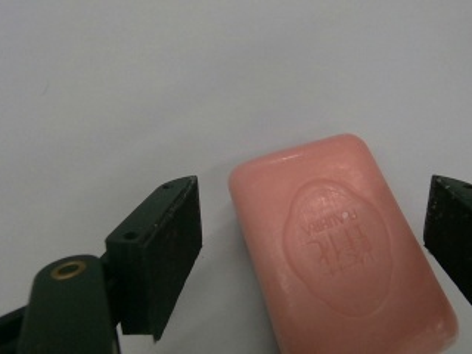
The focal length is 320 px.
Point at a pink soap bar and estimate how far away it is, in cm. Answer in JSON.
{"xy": [356, 298], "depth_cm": 9.1}
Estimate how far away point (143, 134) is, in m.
0.143
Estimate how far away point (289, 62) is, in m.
0.163
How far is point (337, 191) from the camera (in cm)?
10.5
